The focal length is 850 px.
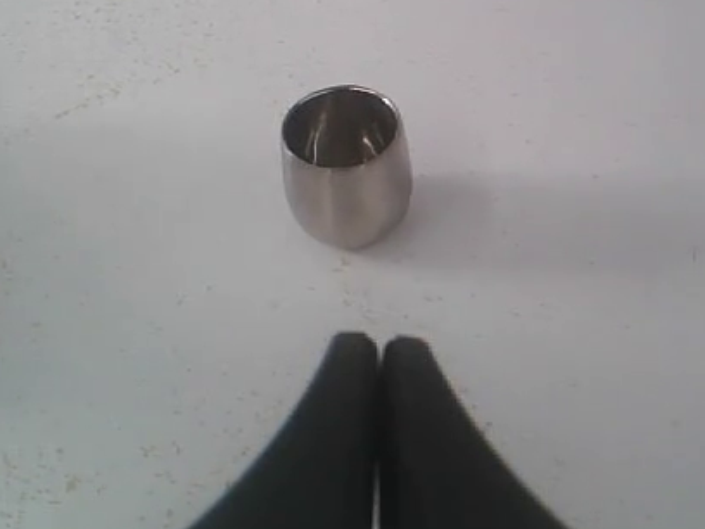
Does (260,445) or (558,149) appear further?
(558,149)

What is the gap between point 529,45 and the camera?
603 millimetres

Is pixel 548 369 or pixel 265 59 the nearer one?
pixel 548 369

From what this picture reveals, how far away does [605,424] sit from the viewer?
42.1 cm

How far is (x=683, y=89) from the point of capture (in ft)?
1.83

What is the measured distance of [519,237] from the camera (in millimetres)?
496

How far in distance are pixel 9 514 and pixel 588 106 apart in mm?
410

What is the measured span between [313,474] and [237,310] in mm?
408

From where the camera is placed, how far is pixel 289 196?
0.49 meters

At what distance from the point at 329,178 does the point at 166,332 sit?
127 mm

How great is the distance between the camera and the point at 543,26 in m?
0.62

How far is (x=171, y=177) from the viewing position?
0.56 meters

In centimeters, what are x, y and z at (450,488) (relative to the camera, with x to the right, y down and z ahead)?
(0.9, 2.0, 8.1)

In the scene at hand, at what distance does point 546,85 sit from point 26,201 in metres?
0.35

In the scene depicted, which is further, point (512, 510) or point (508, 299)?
point (508, 299)

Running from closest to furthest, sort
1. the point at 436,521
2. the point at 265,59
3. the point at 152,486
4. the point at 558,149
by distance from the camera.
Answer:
the point at 436,521, the point at 152,486, the point at 558,149, the point at 265,59

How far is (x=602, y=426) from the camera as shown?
421 millimetres

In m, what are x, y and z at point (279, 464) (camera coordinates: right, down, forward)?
(-0.007, 0.019, 0.085)

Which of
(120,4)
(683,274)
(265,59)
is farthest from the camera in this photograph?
(120,4)

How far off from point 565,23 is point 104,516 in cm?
44.8

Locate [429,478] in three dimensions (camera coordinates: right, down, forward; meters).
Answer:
(0.007, 0.020, 0.083)

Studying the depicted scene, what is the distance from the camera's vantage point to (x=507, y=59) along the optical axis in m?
0.60

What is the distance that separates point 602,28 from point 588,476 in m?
0.34
